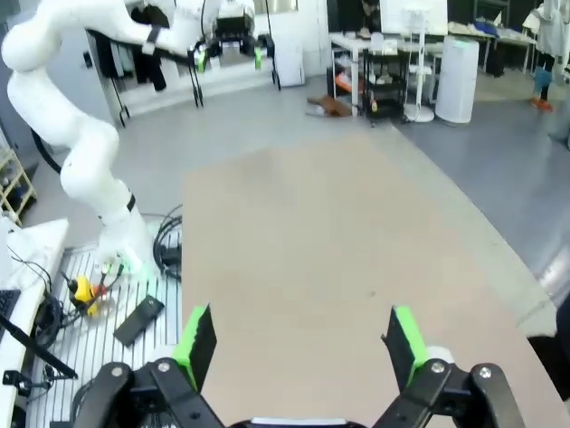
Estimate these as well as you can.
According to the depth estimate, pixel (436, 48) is two hundred sixty-nine centimetres from the camera.
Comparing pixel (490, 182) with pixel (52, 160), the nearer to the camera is pixel (52, 160).
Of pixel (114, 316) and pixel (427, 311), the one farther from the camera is pixel (114, 316).
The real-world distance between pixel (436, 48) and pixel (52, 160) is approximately three hundred twenty-nine centimetres.
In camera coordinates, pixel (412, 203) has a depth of seventy-five centimetres.
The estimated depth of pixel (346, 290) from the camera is fifty-eight centimetres.
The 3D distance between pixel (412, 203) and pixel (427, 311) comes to thirty-one centimetres.
